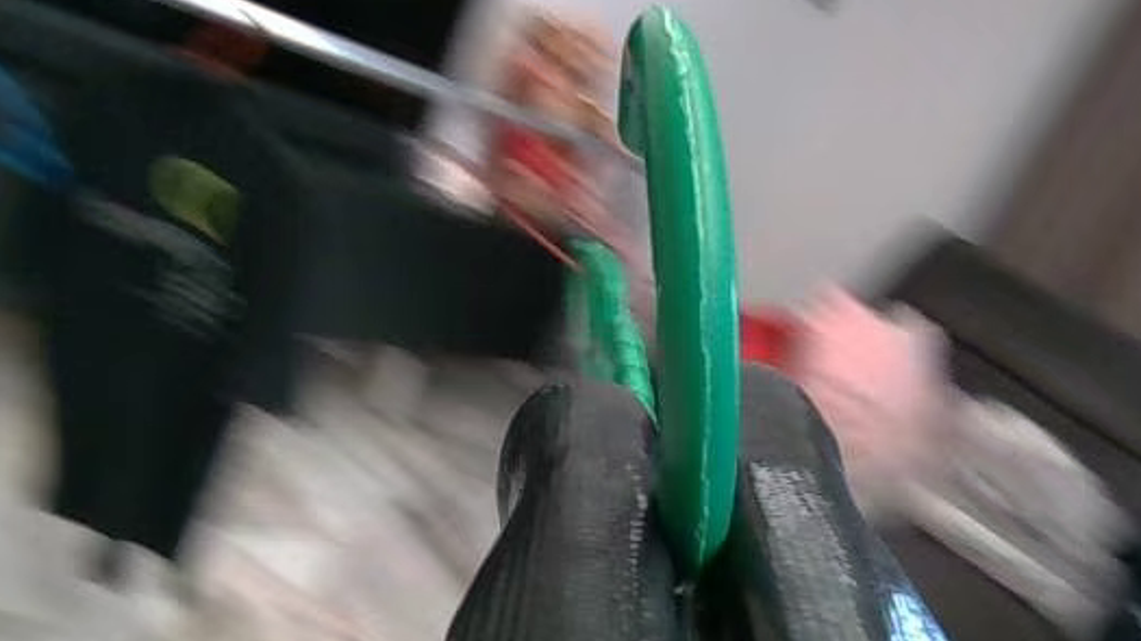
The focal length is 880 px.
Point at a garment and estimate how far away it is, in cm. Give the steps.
Pixel: (172, 285)
Edge pixels: (150, 549), (191, 64)
Size in the image = √((191 − 150)² + (549 − 64)²) = 487 px
True size ≈ 55.7 cm
Depth = focal length × true size ÷ size in the image = 880 × 55.7 ÷ 487 = 100.6 cm
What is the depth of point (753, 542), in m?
0.064
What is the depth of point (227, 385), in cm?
94.8
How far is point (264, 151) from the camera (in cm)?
88.7
